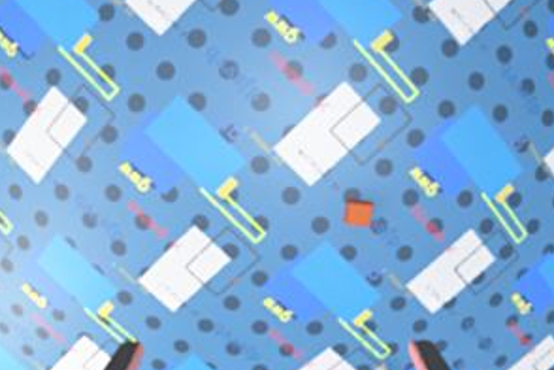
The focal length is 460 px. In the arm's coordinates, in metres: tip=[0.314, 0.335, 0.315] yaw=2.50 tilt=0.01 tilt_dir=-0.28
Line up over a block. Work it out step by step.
Block: pixel (358, 212)
Where the gripper would land: (279, 170)
Gap right in the image ≈ 0.063 m
Gap up in the image ≈ -0.032 m
Image right, in the arm's axes = (cos(yaw), sin(yaw)) = (cos(2.50), sin(2.50)) = (-0.801, 0.598)
Image up, in the arm's axes = (-sin(yaw), cos(yaw)) = (-0.598, -0.801)
Move = gap right × image right + gap up × image up = 0.063 × (-0.801, 0.598) + (-0.032) × (-0.598, -0.801) = (-0.031, 0.063) m
New position = tip + move = (0.314, 0.335) + (-0.031, 0.063) = (0.283, 0.398) m
Length of the move = √((-0.031)² + 0.063²) = 0.070 m
Already lined up (within 0.02 m)? 0.070 ≥ 0.02, so no
